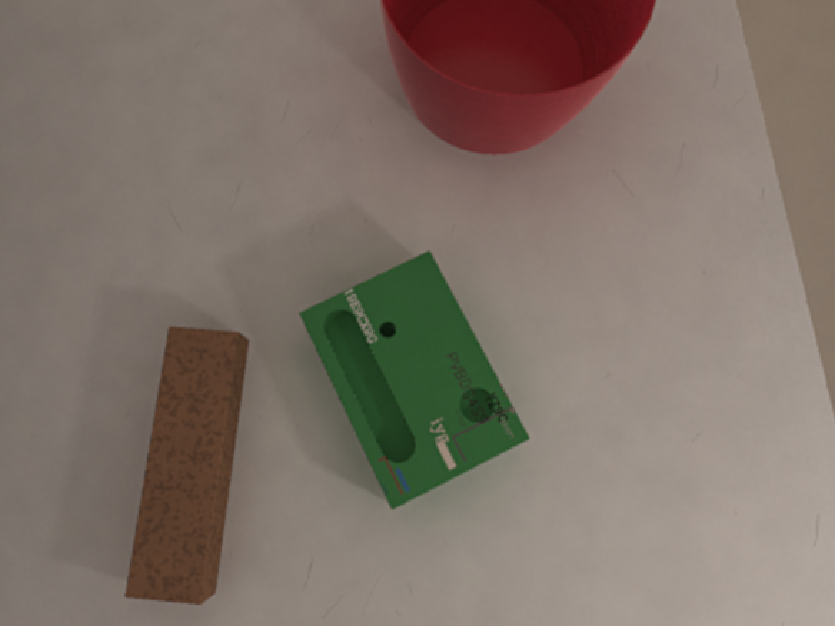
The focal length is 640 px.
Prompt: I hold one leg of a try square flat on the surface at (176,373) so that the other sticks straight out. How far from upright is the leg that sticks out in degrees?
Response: roughly 0°

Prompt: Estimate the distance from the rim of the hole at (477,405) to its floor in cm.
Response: roughly 1.0 cm

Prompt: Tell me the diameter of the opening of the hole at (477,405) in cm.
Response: roughly 2.4 cm

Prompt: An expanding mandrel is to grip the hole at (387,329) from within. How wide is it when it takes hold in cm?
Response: roughly 1.2 cm

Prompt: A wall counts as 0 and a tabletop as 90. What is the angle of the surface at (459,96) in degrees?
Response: roughly 3°

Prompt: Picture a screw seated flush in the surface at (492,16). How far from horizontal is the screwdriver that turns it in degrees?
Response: roughly 90°

